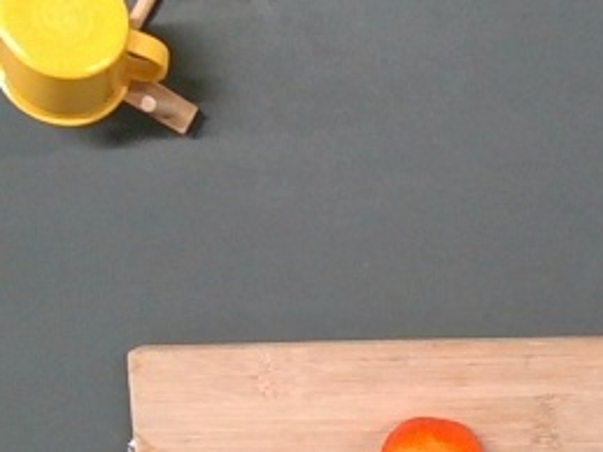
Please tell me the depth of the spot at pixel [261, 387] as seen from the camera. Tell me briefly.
The spot at pixel [261, 387] lies at roughly 59.1 centimeters from the camera.

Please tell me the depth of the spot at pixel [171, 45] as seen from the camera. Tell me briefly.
The spot at pixel [171, 45] lies at roughly 61.2 centimeters from the camera.

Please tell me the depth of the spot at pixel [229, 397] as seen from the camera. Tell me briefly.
The spot at pixel [229, 397] lies at roughly 59.6 centimeters from the camera.

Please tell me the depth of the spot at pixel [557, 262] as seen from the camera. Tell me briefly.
The spot at pixel [557, 262] lies at roughly 56.8 centimeters from the camera.

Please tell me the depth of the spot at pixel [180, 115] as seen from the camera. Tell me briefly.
The spot at pixel [180, 115] lies at roughly 59.1 centimeters from the camera.

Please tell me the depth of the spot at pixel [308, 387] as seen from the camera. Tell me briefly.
The spot at pixel [308, 387] lies at roughly 58.6 centimeters from the camera.

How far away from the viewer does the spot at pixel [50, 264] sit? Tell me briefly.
The z-distance from the camera to the spot at pixel [50, 264] is 63.0 centimeters.

